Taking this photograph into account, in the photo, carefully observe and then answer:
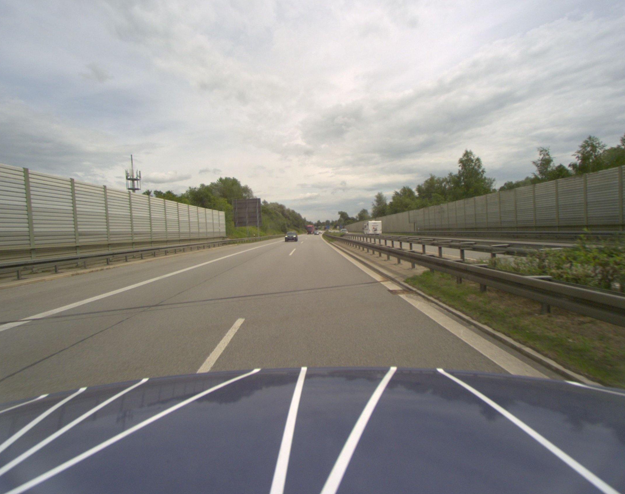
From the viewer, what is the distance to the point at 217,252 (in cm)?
2165

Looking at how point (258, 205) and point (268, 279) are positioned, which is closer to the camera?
point (268, 279)

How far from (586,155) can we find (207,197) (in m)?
58.2

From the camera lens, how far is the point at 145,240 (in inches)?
686

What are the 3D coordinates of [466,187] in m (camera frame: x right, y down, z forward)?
(26.16, -10.15, 45.72)

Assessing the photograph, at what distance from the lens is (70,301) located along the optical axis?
671cm

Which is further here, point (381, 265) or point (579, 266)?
point (381, 265)

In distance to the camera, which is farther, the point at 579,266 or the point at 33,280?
the point at 33,280

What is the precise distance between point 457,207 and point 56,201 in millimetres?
37516

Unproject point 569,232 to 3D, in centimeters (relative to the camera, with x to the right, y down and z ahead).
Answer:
(1847, -107, 1969)

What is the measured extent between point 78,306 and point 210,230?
23726 millimetres

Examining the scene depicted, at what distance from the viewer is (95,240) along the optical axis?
1329 centimetres

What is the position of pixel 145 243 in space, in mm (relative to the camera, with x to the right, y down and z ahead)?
(-11129, -277, 17196)

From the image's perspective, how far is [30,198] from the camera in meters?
10.1

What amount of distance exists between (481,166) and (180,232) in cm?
4529

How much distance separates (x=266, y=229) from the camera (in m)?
75.9

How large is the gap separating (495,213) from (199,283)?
2927cm

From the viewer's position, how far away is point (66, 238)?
1170cm

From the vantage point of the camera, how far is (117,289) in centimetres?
805

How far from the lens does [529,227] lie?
2309 centimetres

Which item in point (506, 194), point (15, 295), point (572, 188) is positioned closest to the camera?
point (15, 295)

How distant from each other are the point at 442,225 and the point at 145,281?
38204mm

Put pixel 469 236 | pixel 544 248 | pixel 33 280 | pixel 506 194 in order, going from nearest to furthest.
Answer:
1. pixel 33 280
2. pixel 544 248
3. pixel 506 194
4. pixel 469 236
